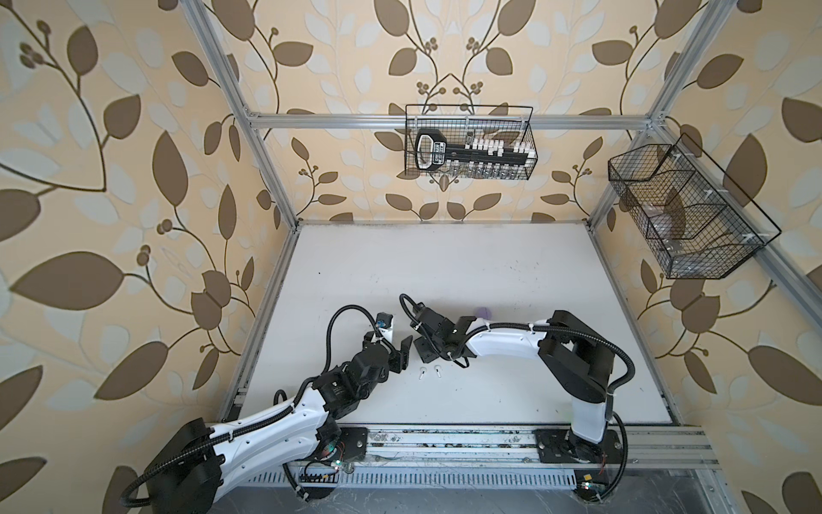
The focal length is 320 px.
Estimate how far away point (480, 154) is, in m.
0.84
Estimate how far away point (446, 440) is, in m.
0.76
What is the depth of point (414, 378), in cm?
86.0
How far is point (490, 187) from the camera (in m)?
1.14
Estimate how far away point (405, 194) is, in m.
1.17
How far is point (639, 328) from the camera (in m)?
1.00
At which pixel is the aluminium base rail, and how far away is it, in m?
(388, 448), 0.763 m
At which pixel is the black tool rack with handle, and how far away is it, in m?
(432, 150), 0.847 m
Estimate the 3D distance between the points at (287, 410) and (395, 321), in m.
0.28
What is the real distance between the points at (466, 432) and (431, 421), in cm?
8.9
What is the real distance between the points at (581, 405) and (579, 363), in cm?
13.0
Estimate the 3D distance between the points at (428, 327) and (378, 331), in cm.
11.1
